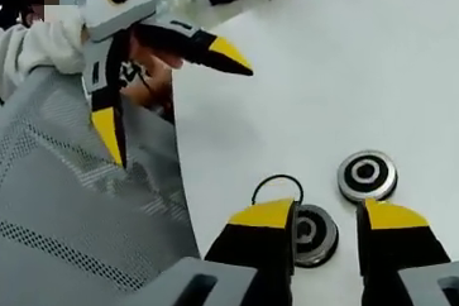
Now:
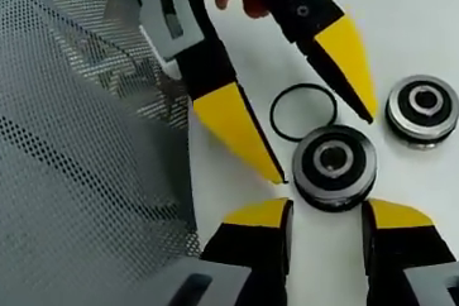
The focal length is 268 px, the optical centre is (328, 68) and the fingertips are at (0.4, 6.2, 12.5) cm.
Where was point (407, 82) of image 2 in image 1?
[350, 160]
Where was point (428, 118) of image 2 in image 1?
[370, 184]
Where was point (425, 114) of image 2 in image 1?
[367, 182]
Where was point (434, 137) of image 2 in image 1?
[379, 197]
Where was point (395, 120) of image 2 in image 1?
[345, 192]
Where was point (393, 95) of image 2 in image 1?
[341, 172]
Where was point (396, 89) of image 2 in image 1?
[343, 166]
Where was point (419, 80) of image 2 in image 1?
[359, 156]
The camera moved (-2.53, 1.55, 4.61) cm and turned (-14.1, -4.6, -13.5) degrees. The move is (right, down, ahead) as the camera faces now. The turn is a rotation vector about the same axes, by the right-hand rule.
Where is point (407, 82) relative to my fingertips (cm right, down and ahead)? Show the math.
In image 1: (350, 160)
Lens distortion: small
With the camera's turn undone = (350, 160) rotated by (14.1, 4.6, 13.5) degrees = (356, 97)
Disparity in x = 356 − 407 = -51 px
Pixels from centre = 356 − 328 = 28 px
Depth = (focal length × move right − pixels from centre × move ahead) ÷ disparity = (268 × (-2.53) − 28 × 4.61) ÷ (-51) = (-678.04 − 129.08) ÷ (-51) = -807.12 ÷ (-51) = 15.8 cm
Right of the camera ≈ 4.8 cm
Down from the camera ≈ 0.9 cm
Offset = (right, down, depth) − fingertips = (4.8, 0.9, 15.8) − (0.4, 6.2, 12.5) = (4.4, -5.3, 3.3) cm
Is that point where the fingertips would close? no
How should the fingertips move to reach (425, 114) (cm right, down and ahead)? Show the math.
In image 1: (367, 182)
Lens distortion: too large to triangulate
Estimated depth ≈ 13.4 cm
Right of the camera ≈ 5.2 cm
Down from the camera ≈ 2.4 cm
Offset = (right, down, depth) − fingertips = (5.2, 2.4, 13.4) − (0.4, 6.2, 12.5) = (4.8, -3.8, 0.9) cm
Is that point where the fingertips would close? no
